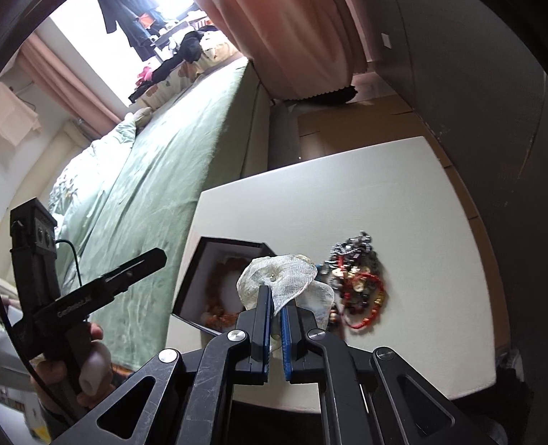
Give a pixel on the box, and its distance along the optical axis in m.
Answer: 198,273, 0.286 meters
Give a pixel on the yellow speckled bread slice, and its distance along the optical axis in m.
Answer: can't see any yellow speckled bread slice
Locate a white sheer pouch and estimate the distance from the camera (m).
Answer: 281,280, 0.119 meters
